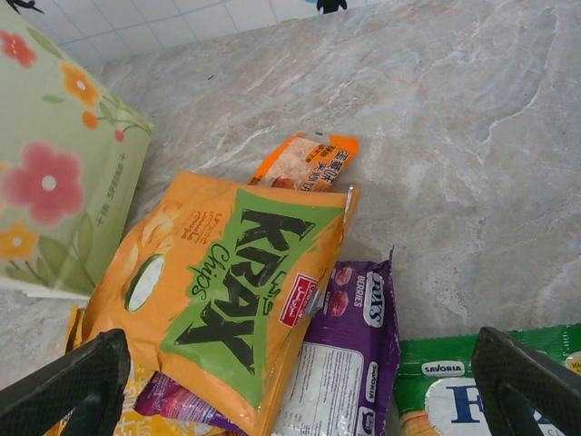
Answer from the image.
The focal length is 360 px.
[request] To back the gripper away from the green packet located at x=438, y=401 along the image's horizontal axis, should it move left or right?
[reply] Left.
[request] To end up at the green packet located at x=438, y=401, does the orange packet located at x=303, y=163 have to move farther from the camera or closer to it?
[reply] Closer.
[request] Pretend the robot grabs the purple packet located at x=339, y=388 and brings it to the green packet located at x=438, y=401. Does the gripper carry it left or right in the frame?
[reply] Right.
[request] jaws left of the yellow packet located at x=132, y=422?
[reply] No.
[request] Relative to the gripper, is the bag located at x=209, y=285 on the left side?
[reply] Yes.
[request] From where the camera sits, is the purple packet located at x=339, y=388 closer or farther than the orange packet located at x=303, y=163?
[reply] Closer.
